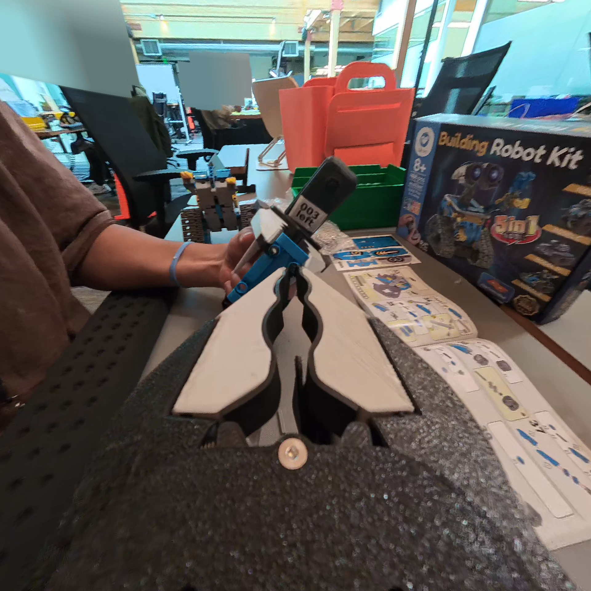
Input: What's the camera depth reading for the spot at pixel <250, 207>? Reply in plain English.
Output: About 502 mm.
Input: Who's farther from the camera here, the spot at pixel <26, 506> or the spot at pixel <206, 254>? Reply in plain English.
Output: That would be the spot at pixel <206, 254>.
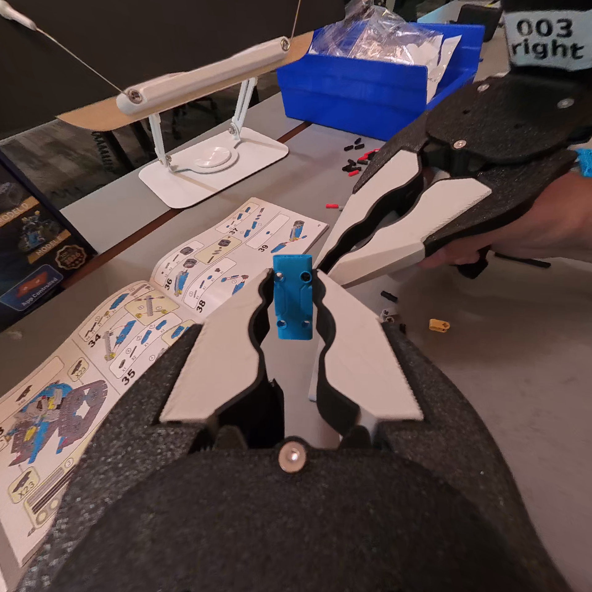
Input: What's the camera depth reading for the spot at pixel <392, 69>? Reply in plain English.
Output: About 338 mm.
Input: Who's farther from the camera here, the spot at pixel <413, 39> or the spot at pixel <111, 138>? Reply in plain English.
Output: That would be the spot at pixel <111, 138>.
